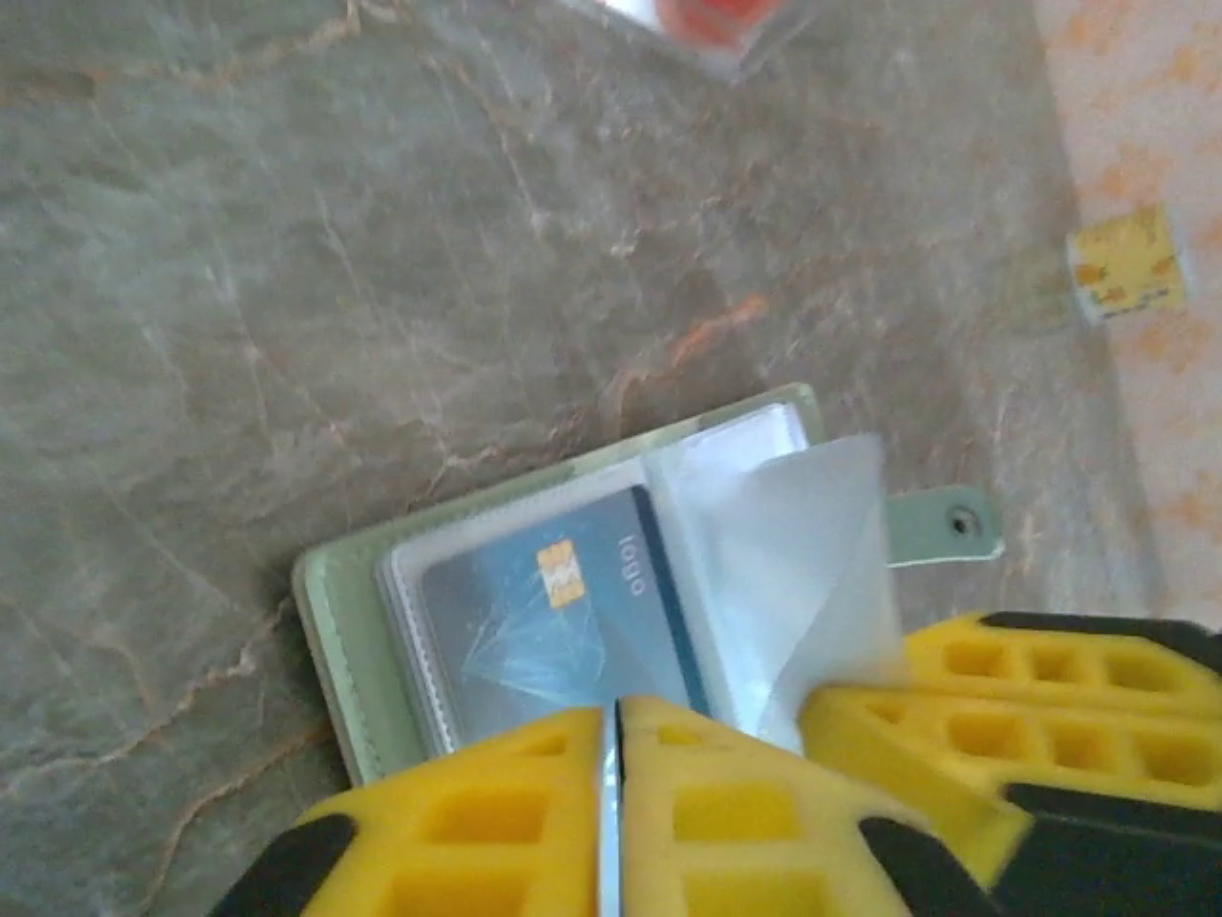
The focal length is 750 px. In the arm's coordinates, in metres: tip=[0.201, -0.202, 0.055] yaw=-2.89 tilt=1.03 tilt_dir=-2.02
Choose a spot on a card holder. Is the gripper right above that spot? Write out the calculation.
Card holder: at (340, 648)
Spot straight below the gripper: (440, 722)
Offset right in the image ≈ -0.015 m
Offset up in the image ≈ 0.012 m
Image right, in the arm's axes = (cos(yaw), sin(yaw)) = (cos(-2.89), sin(-2.89)) = (-0.969, -0.249)
Image up, in the arm's axes = (-sin(yaw), cos(yaw)) = (0.249, -0.969)
Move = offset right * image right + offset up * image up = -0.015 * (-0.969, -0.249) + 0.012 * (0.249, -0.969) = (0.018, -0.008) m
Target = tip + move = (0.201, -0.202) + (0.018, -0.008) = (0.219, -0.210) m
Distance to move = sqrt(0.018^2 + (-0.008)^2) = 0.01970 m
Lined up (within 0.02 m)? 0.01970 < 0.02, so yes
